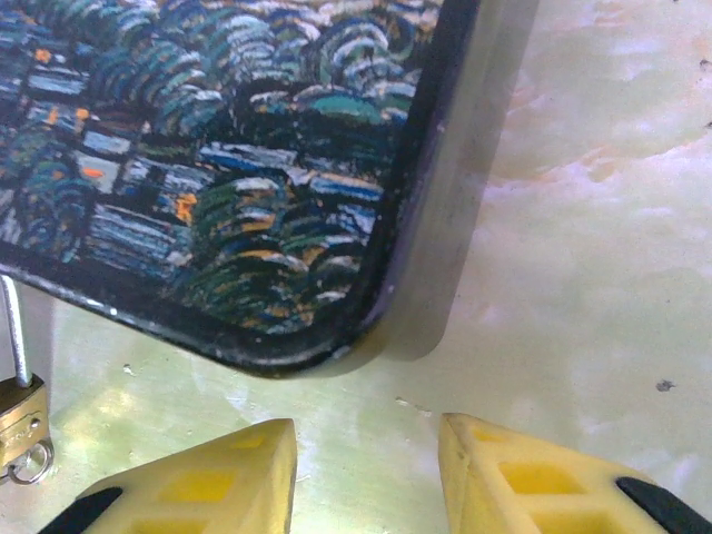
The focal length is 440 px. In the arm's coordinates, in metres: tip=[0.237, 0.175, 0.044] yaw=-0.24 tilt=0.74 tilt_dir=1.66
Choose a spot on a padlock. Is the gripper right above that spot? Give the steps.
Padlock: pixel (20, 414)
Going straight down, the gripper lands at: (400, 422)
Gap right in the image ~ -0.118 m
Gap up in the image ~ 0.004 m
Image right, in the arm's axes = (cos(yaw), sin(yaw)) = (cos(-0.24), sin(-0.24)) = (0.971, -0.238)
Image up, in the arm's axes = (-sin(yaw), cos(yaw)) = (0.238, 0.971)
Move = gap right * image right + gap up * image up = -0.118 * (0.971, -0.238) + 0.004 * (0.238, 0.971) = (-0.114, 0.032) m
Goal = tip + move = (0.237, 0.175) + (-0.114, 0.032) = (0.123, 0.207) m
Distance to move = sqrt((-0.114)**2 + 0.032**2) = 0.118 m
Lined up (within 0.02 m)? 0.118 >= 0.02, so no
